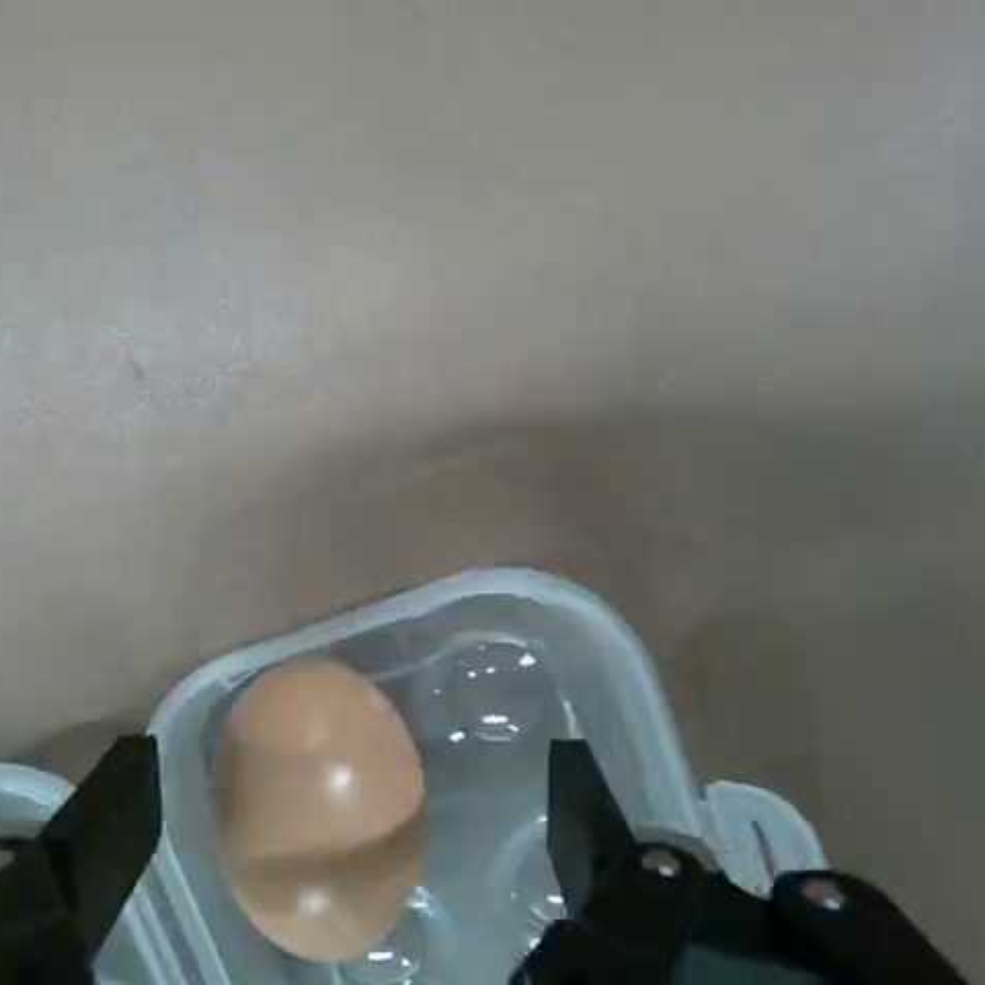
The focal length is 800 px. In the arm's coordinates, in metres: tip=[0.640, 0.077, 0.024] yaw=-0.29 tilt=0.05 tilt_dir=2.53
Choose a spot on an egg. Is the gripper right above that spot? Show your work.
Egg: at (317, 760)
Spot straight below the gripper: (357, 761)
Error right in the image ≈ -0.006 m
Error up in the image ≈ 0.005 m
Image right, in the arm's axes = (cos(yaw), sin(yaw)) = (cos(-0.29), sin(-0.29)) = (0.958, -0.286)
Image up, in the arm's axes = (-sin(yaw), cos(yaw)) = (0.286, 0.958)
Move = error right · image right + error up · image up = -0.006 · (0.958, -0.286) + 0.005 · (0.286, 0.958) = (-0.004, 0.007) m
Target = tip + move = (0.640, 0.077) + (-0.004, 0.007) = (0.636, 0.084) m
Distance to move = √((-0.004)² + 0.007²) = 0.008 m
Lined up (within 0.02 m)? 0.008 < 0.02, so yes
